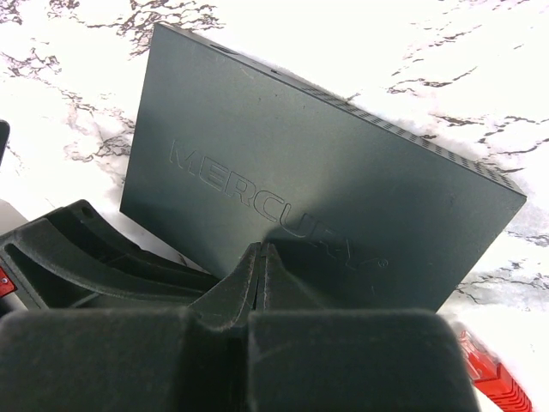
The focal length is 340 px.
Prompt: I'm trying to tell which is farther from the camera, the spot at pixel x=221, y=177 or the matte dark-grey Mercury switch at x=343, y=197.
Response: the spot at pixel x=221, y=177

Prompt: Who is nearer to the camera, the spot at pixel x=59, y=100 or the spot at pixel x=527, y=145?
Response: the spot at pixel x=527, y=145

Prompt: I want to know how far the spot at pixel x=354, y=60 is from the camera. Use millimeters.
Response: about 138 millimeters

